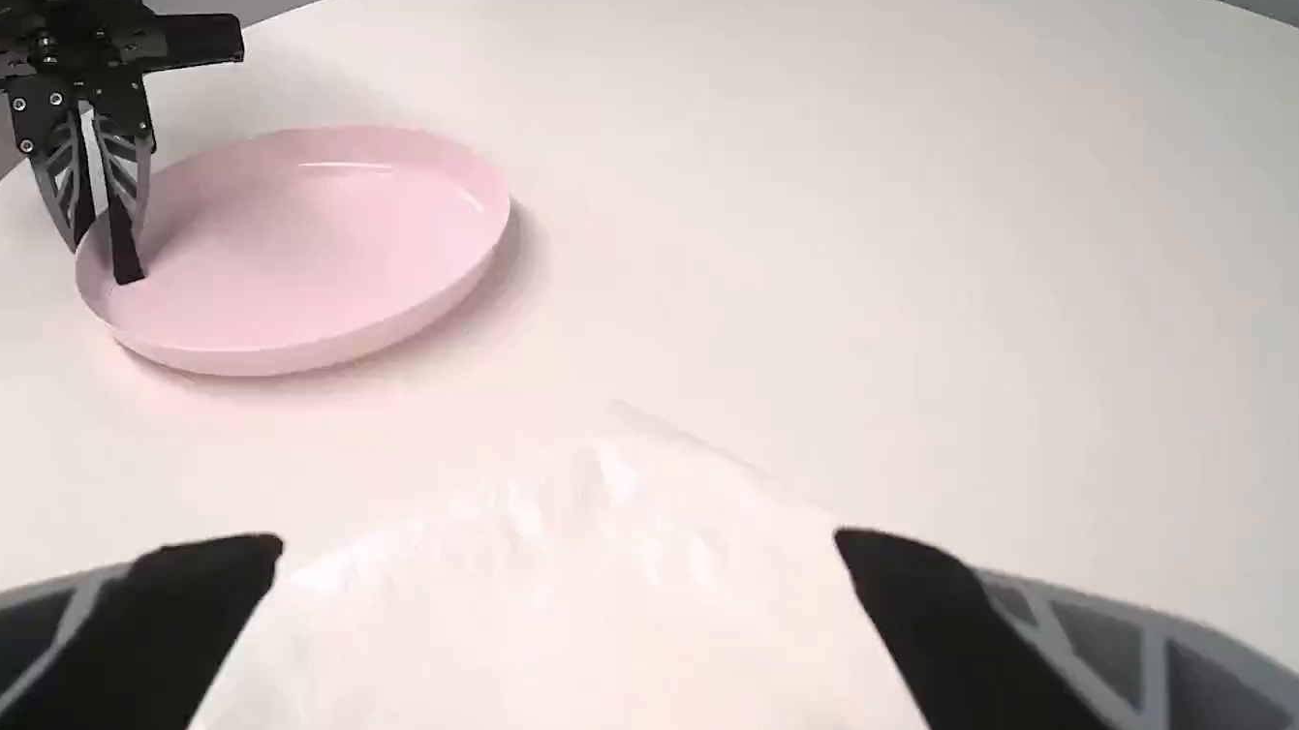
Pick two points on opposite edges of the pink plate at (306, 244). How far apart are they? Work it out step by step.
True size ~ 18.8 cm
Edge pixels: (82, 295), (509, 205)
Apparent size = sqrt((509 - 82)**2 + (295 - 205)**2) = 436 px
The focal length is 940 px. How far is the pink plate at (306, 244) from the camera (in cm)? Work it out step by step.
Distance from the camera = focal length * true size / apparent size = 940 * 18.8 / 436 = 40.5 cm
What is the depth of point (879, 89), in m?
0.543
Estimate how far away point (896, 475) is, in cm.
29.4
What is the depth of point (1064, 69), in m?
0.560
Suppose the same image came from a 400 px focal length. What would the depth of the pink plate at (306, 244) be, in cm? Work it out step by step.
Distance from the camera = focal length * true size / apparent size = 400 * 18.8 / 436 = 17.2 cm
